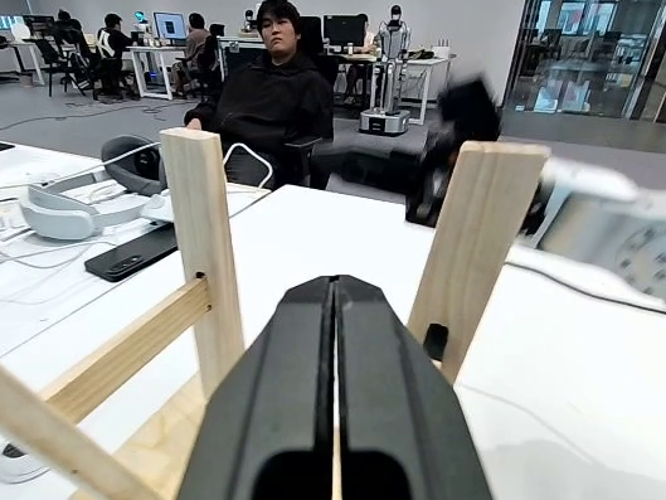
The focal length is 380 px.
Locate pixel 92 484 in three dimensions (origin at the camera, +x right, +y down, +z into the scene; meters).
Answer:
(-0.116, 0.113, 0.180)

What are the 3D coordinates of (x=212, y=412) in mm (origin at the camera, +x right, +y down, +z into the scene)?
(-20, 26, 61)

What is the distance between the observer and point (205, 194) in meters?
0.215

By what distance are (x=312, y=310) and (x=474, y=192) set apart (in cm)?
12.6

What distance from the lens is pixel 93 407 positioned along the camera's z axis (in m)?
0.180

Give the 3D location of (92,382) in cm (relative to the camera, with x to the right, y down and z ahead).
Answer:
(-11.3, 6.2, 17.8)

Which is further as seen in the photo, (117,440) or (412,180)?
(117,440)

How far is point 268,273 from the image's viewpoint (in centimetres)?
53.2

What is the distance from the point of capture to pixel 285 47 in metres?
1.676

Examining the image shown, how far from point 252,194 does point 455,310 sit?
2.100ft

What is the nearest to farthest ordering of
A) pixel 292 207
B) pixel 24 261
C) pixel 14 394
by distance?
pixel 14 394 < pixel 24 261 < pixel 292 207

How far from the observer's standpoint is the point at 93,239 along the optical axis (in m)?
0.616

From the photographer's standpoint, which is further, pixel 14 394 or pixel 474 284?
pixel 474 284

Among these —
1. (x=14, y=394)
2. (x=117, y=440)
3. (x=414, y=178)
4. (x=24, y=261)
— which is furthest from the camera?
(x=24, y=261)

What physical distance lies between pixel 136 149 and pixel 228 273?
2.174 ft

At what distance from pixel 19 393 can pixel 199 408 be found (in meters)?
0.194

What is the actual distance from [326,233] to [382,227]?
100 millimetres

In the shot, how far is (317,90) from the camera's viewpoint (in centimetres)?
165.4

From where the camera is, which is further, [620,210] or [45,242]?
[45,242]

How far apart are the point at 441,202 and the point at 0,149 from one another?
4.271 ft

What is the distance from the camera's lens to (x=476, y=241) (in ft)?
0.611

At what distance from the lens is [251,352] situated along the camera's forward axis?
0.235ft

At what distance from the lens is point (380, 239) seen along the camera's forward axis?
620 mm
